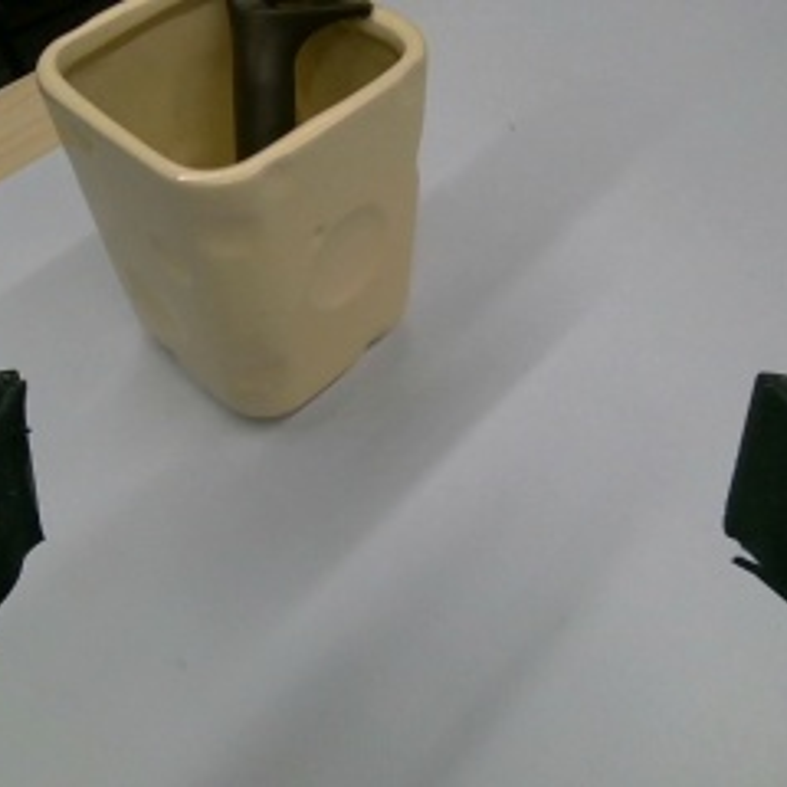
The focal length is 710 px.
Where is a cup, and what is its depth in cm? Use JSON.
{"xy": [260, 241], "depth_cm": 17.3}
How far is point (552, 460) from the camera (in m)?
0.23
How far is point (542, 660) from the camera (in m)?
0.20
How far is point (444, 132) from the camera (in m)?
0.33
